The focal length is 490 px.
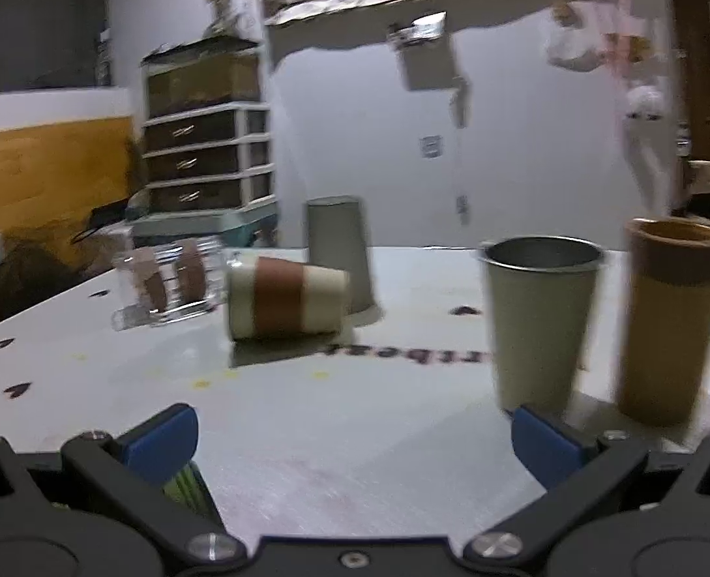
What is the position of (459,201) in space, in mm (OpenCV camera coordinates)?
(283, -237, 1284)

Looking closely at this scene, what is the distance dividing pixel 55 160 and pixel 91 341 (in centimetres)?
105.2

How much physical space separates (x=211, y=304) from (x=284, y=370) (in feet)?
0.669

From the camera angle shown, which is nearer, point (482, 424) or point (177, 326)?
point (482, 424)

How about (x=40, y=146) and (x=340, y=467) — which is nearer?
(x=340, y=467)

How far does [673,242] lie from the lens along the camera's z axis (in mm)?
226

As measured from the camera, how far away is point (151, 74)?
125.6cm

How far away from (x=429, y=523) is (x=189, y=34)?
5.200 ft

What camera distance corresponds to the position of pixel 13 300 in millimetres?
929

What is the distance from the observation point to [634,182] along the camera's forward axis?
1.102m

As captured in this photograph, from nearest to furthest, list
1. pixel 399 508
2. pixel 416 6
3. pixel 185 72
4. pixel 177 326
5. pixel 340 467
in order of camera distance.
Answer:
pixel 399 508 → pixel 340 467 → pixel 177 326 → pixel 416 6 → pixel 185 72

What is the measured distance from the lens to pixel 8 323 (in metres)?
0.544

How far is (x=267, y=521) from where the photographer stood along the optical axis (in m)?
0.227

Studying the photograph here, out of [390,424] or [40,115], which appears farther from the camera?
[40,115]

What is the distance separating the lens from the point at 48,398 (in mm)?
356

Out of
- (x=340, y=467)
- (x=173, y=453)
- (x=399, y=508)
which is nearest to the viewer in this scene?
(x=173, y=453)

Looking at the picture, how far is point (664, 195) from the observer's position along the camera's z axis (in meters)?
1.081

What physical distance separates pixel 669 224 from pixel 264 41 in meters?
1.328

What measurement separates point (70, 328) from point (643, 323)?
58.6cm

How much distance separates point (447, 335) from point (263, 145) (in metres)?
1.074

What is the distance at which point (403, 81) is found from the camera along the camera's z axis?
1222mm

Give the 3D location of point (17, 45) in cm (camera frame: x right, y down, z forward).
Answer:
(-103.0, -73.9, 107.5)

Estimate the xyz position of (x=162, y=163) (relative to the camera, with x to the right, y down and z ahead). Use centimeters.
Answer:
(-54.8, -35.4, 127.5)
